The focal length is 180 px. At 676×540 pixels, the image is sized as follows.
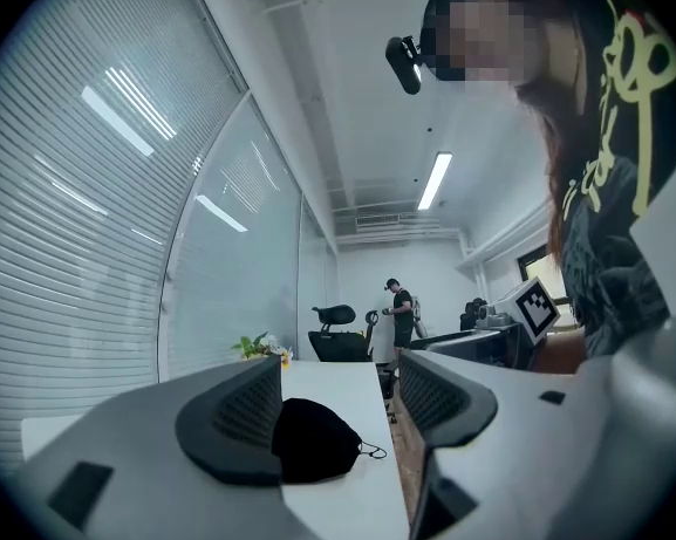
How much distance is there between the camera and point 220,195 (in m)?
0.674

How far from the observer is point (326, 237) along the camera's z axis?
284.0cm

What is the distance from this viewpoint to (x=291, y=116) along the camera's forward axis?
145.6 centimetres

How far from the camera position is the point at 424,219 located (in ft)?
11.493

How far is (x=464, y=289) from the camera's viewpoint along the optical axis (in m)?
3.318

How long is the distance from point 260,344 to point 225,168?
821mm

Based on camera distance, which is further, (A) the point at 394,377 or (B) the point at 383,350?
(B) the point at 383,350

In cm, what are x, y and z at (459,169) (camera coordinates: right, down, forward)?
(207.1, -169.8, 237.6)

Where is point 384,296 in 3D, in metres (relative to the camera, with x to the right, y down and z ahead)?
(0.967, 0.561, 3.556)

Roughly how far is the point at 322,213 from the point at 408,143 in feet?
5.688

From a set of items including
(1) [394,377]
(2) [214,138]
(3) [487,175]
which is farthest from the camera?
(3) [487,175]

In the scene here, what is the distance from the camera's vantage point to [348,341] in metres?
1.146

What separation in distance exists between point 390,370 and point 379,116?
9.621 ft

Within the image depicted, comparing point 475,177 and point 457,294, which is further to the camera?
point 457,294

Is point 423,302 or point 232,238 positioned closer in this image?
point 232,238

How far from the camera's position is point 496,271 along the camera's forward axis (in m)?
2.808

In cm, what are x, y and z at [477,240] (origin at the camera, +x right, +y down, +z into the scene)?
(296.5, -60.4, 314.4)

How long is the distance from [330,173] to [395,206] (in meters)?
1.504

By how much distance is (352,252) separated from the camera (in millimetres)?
3904

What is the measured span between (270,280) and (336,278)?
2.594m

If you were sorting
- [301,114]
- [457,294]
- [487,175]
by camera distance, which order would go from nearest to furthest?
1. [301,114]
2. [487,175]
3. [457,294]

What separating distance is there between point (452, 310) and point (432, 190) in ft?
8.067

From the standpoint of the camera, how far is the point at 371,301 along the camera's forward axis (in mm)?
3569
